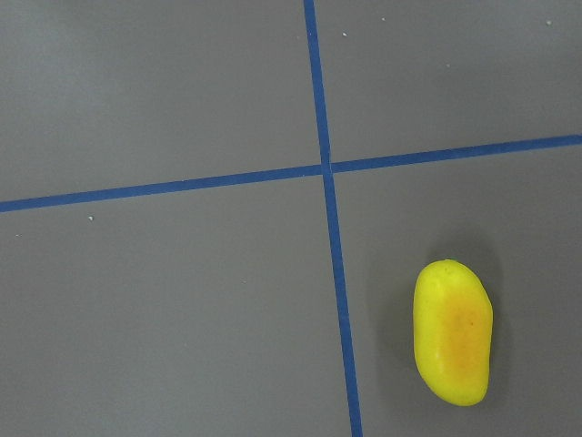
pixel of the mango: (x=453, y=332)
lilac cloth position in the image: Not in this picture
